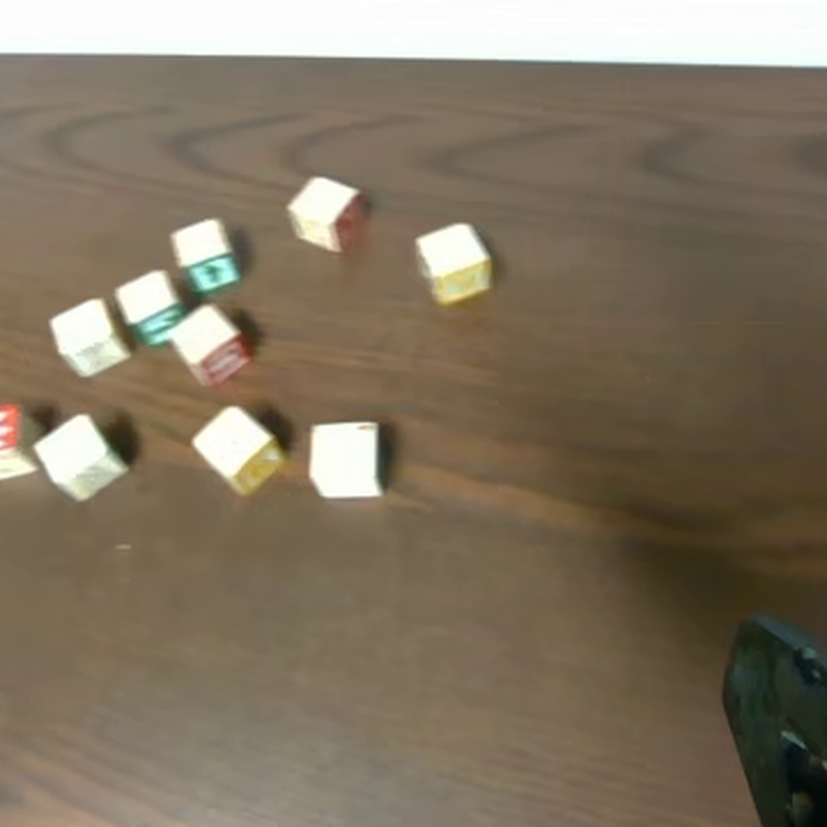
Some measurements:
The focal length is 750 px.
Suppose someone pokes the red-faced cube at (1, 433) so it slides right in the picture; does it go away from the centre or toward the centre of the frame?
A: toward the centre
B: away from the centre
A: toward the centre
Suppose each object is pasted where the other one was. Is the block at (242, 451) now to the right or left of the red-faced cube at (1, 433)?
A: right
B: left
B: left
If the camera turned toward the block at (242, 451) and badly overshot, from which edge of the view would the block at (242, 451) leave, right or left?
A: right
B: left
A: right
